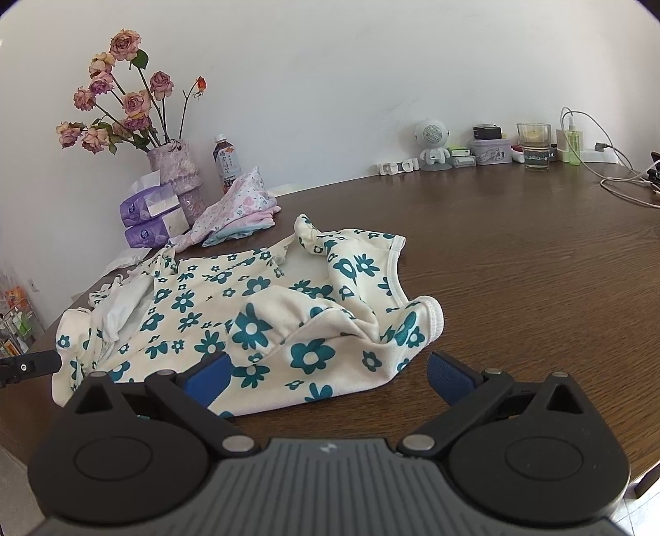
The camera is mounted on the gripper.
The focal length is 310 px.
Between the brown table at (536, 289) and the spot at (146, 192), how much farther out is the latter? 37.3 centimetres
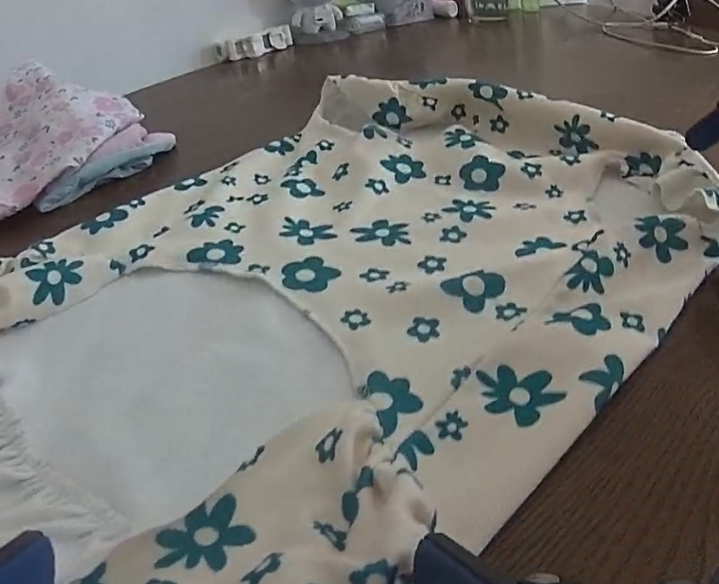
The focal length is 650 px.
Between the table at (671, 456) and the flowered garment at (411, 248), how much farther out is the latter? 12.7 centimetres
